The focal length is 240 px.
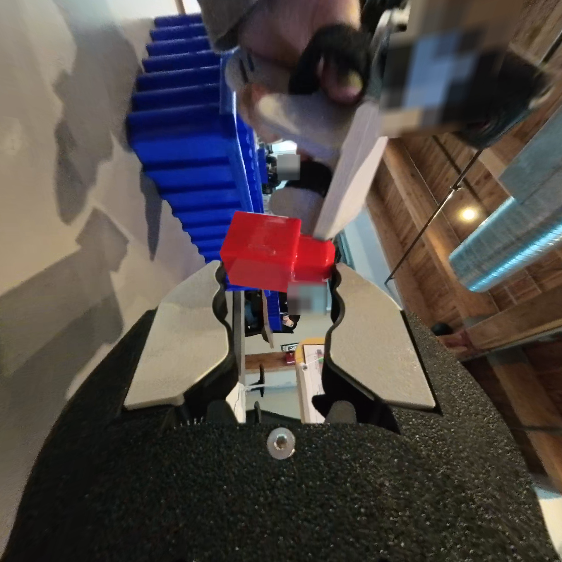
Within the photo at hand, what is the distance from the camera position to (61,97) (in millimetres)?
150

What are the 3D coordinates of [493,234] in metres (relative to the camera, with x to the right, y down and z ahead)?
(1.701, -0.369, 1.889)

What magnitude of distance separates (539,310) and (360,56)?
8.745ft

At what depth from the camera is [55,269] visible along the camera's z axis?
135mm

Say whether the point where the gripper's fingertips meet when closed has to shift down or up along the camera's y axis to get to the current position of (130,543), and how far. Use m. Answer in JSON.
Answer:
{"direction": "down", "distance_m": 0.051}

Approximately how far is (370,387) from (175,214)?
0.31 meters

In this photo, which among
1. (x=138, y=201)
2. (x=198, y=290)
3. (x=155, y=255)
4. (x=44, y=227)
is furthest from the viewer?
(x=155, y=255)

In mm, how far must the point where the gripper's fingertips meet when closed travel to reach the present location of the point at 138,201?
174

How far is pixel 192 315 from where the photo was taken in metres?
0.09

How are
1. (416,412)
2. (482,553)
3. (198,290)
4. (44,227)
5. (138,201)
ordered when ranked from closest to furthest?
(482,553)
(416,412)
(198,290)
(44,227)
(138,201)

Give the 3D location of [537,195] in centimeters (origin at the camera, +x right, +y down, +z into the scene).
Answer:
(166.6, -55.2, 153.1)

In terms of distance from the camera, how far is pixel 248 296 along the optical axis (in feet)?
8.43

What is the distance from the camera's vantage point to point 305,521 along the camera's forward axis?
0.04 metres

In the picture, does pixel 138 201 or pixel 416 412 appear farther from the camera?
pixel 138 201

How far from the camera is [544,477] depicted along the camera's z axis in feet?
7.97

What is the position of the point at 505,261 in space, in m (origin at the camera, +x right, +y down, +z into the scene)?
(1.760, -0.153, 1.852)

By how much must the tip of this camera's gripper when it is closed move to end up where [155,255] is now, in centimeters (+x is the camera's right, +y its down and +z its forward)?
(-13.1, -1.7, 10.6)

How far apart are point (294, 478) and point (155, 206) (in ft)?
0.93

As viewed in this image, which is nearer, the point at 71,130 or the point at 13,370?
the point at 13,370

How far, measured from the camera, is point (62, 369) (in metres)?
0.13

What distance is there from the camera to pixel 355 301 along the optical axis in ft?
0.31

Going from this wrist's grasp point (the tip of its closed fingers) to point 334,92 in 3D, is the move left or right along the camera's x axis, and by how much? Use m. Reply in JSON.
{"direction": "right", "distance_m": 0.025}

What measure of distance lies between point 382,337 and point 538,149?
227.8cm

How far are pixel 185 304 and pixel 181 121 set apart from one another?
0.661 ft

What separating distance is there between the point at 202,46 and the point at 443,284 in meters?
4.31

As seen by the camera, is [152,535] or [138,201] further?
[138,201]

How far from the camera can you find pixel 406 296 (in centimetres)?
422.9
